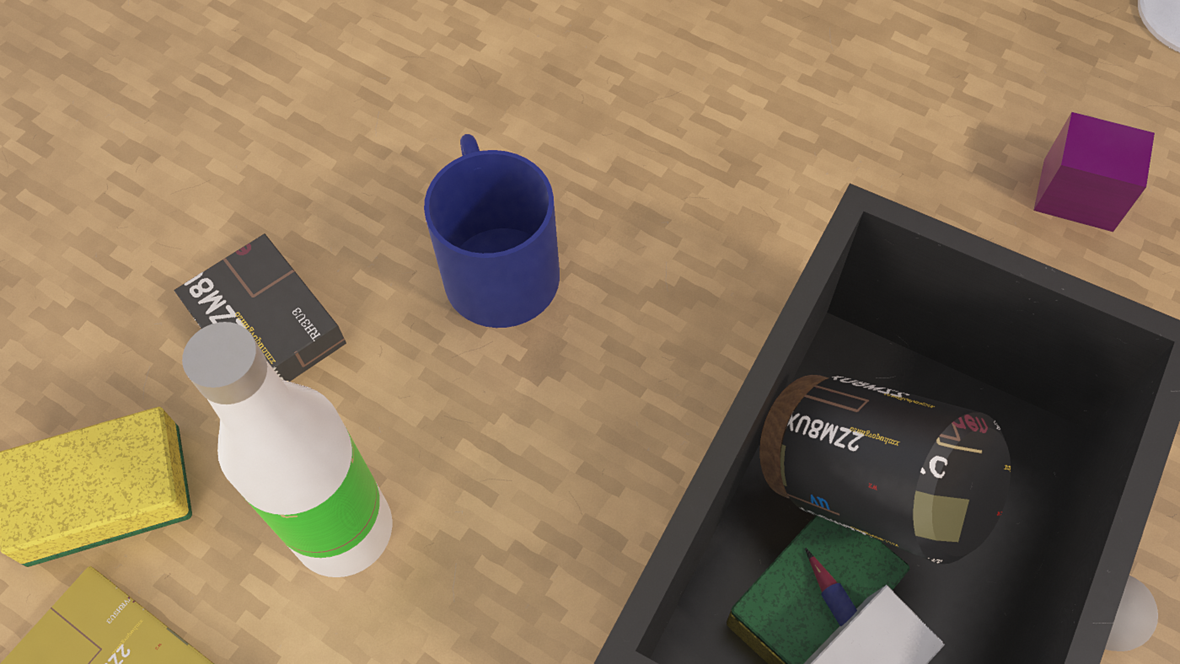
Prompt: Which one is less deep in the scene, the sponge at [794, 592] or the mug at [494, 221]?
a) the sponge b) the mug
Response: a) the sponge

Prompt: Compute the depth of the box at [265, 307] in camera coordinates.
a) 695 mm b) 1426 mm
Response: a) 695 mm

Prompt: I need to know which of the surface at [629, 18] and the surface at [1152, 520] is farther from the camera.
a) the surface at [1152, 520] b) the surface at [629, 18]
Response: b) the surface at [629, 18]

Prompt: Find the real distance, not the image one, between the box at [265, 307] and the mug at [494, 221].
a) 72 mm b) 159 mm
Response: b) 159 mm

